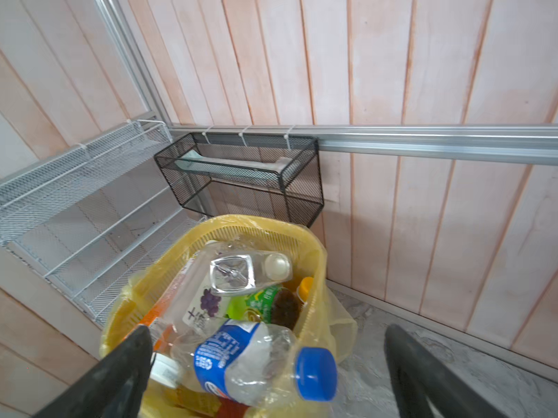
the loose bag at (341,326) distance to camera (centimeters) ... 30.3
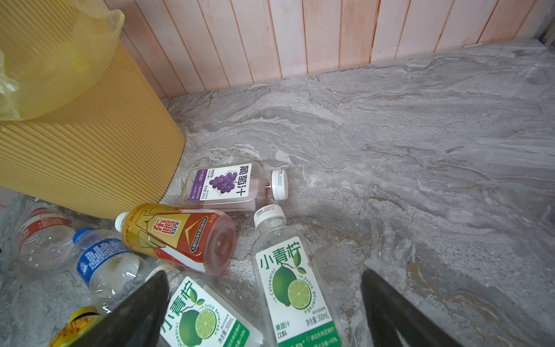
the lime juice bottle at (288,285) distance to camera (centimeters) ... 19.2
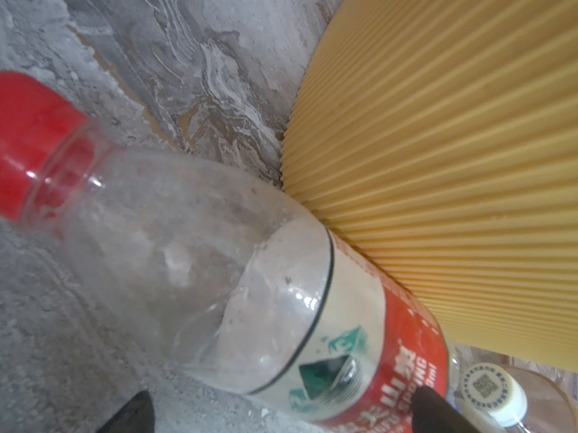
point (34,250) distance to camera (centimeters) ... 9.4
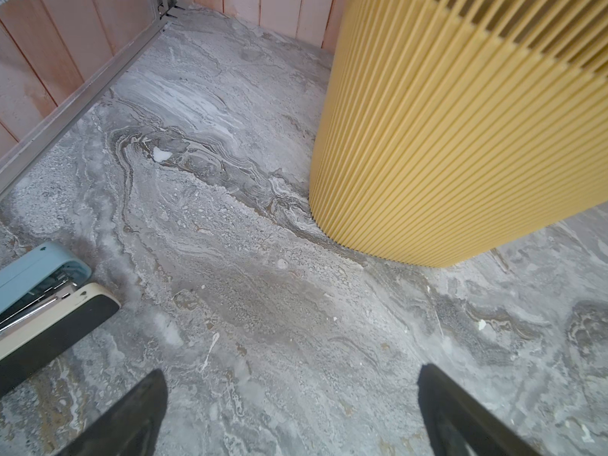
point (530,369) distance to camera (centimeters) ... 26.3
